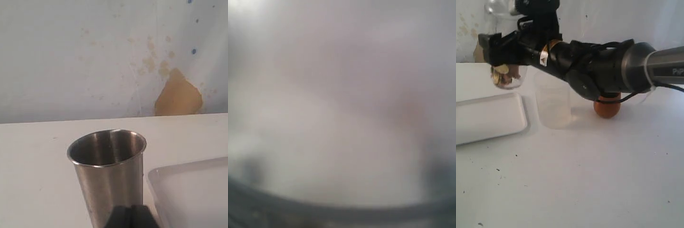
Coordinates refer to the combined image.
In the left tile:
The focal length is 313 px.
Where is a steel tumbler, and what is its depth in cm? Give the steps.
Position in the image: (108, 173)
Endpoints: (81, 188), (142, 167)
Size in pixels = √((142 - 81)² + (188 - 167)²) = 65 px
True size ≈ 6.9 cm
Depth = focal length · true size / size in pixels = 313 · 6.9 / 65 = 33.2 cm
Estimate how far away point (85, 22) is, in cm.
65.2
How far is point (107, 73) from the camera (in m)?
0.701
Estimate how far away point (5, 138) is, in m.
0.653
